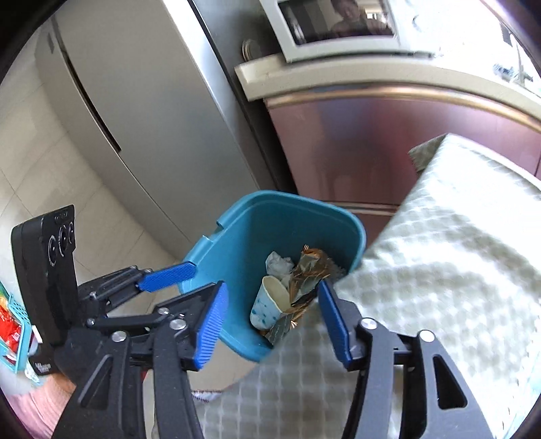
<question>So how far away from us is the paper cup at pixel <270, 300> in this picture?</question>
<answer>308 mm</answer>
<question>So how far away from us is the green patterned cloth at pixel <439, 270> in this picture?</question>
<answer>97 mm</answer>
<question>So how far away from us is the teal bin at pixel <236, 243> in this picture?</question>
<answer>311 mm</answer>
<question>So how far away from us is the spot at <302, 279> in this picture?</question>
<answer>289 mm</answer>
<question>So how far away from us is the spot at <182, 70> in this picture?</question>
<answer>279 mm</answer>
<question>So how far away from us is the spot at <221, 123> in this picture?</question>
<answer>371 mm</answer>
